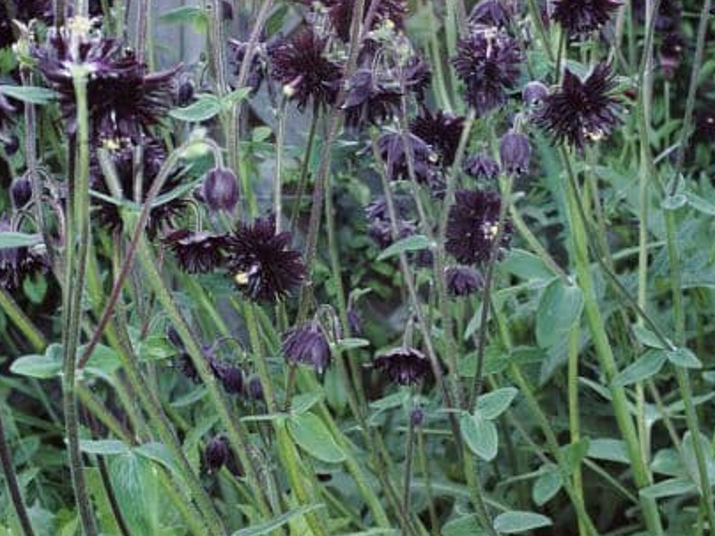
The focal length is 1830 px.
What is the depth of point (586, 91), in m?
0.761
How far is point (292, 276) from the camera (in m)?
0.743
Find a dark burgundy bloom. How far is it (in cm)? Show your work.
Position in the image: (107, 85)
Edges: (39, 50), (161, 117)
Apparent size = √((161 - 39)² + (117 - 50)²) = 139 px
Physical size ≈ 4.8 cm
Depth = focal length × physical size / apparent size = 1830 × 4.8 / 139 = 63.2 cm
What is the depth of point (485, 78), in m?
0.768
